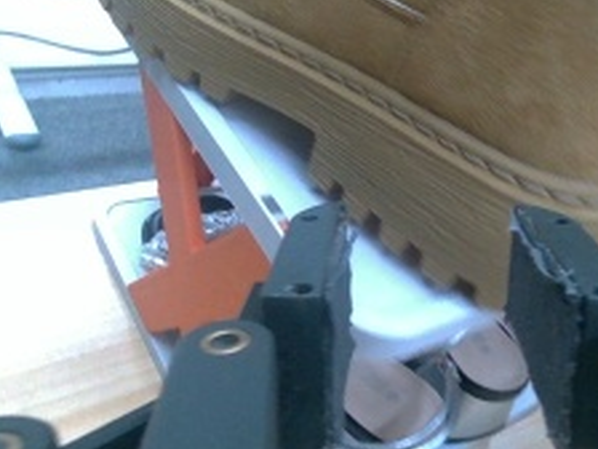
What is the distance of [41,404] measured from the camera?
308 millimetres

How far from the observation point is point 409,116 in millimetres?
173

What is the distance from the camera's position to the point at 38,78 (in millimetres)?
1616

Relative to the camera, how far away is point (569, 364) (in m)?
0.076

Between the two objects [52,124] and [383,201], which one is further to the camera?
[52,124]

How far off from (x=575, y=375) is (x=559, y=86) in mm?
100

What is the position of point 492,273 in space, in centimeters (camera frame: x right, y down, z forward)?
(6.0, 1.5, 17.1)

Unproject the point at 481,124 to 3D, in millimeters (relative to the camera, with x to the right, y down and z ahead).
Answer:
(52, -29, 162)

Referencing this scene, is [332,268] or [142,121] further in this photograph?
[142,121]

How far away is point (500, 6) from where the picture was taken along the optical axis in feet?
0.488

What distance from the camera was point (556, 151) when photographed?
157 mm

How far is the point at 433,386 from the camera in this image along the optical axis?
26.9 cm

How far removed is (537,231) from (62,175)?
4.573ft

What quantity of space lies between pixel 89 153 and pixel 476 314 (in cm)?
138.9

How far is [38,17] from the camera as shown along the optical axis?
6.037 feet

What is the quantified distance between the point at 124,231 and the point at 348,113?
24.8 centimetres

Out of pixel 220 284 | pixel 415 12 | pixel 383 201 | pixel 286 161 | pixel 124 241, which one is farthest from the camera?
pixel 124 241

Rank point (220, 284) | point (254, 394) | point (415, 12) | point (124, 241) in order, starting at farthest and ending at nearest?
point (124, 241) > point (220, 284) > point (415, 12) > point (254, 394)

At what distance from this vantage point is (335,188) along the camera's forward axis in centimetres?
20.2

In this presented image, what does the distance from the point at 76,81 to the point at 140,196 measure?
1.354m

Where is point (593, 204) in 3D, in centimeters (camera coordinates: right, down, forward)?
(8.8, -0.6, 16.3)

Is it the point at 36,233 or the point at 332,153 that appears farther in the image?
the point at 36,233

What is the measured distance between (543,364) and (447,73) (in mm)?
101
